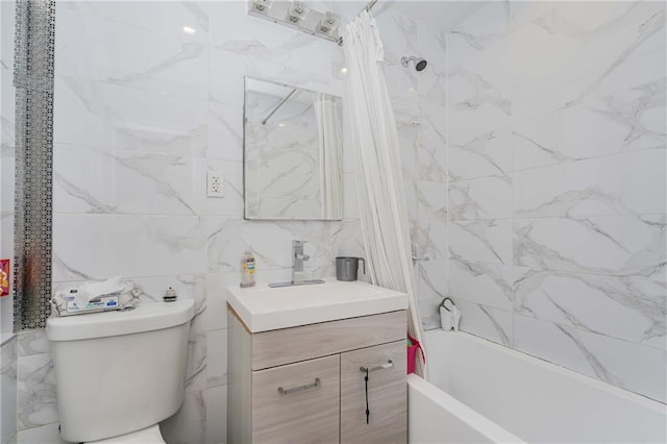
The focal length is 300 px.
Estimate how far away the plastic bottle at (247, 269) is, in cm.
141.7
